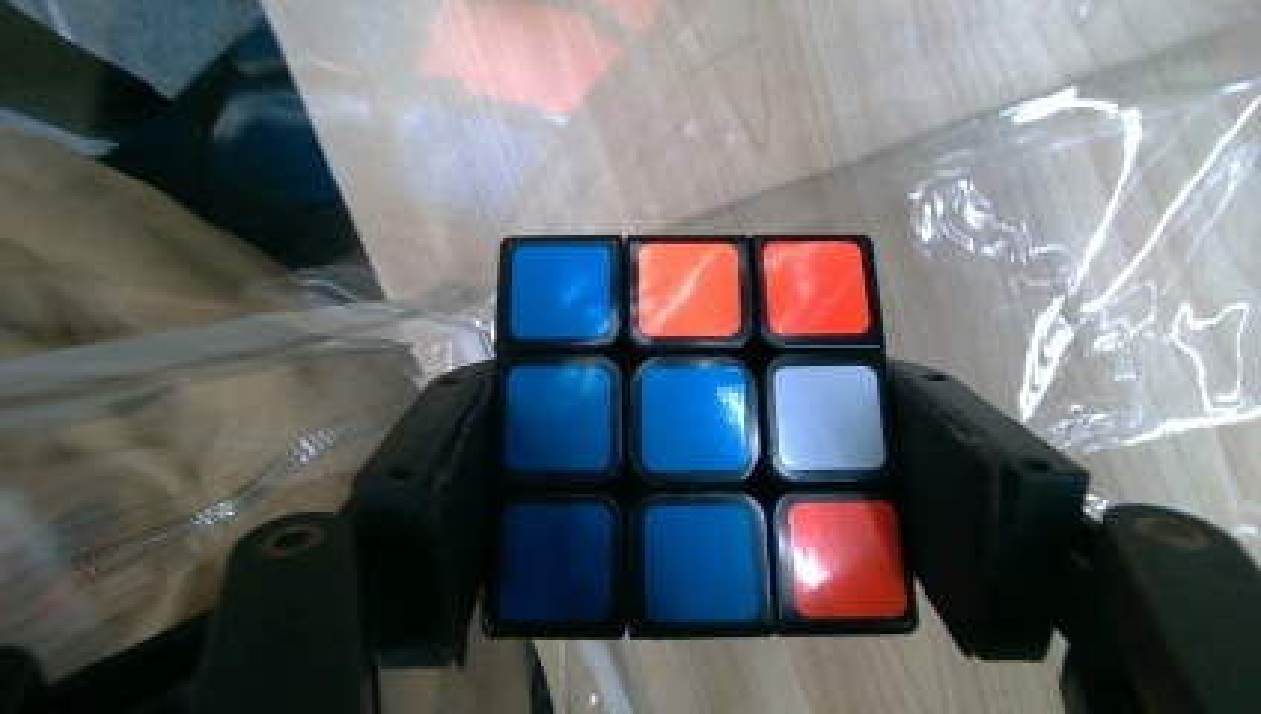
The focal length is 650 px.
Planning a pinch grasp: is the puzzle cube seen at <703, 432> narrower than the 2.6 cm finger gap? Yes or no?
no
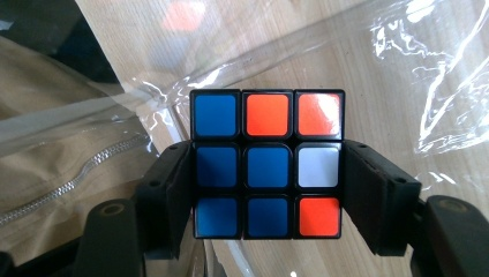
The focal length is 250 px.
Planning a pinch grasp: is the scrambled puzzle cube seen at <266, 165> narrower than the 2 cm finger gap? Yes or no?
no
